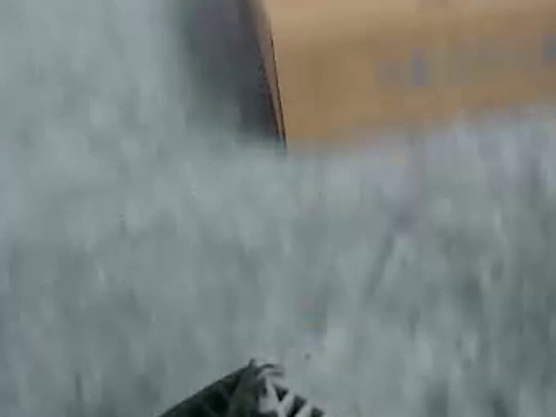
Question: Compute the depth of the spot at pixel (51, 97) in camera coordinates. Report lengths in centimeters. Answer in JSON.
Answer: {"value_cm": 29.3}

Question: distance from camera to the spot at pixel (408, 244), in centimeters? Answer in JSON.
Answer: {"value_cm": 22.4}

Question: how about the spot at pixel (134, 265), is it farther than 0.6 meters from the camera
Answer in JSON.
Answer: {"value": false}

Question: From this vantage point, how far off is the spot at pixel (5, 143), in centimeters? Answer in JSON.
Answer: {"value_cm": 27.7}

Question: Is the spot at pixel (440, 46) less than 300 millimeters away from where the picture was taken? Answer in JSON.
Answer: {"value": true}

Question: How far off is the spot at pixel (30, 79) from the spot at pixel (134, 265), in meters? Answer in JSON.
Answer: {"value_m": 0.113}

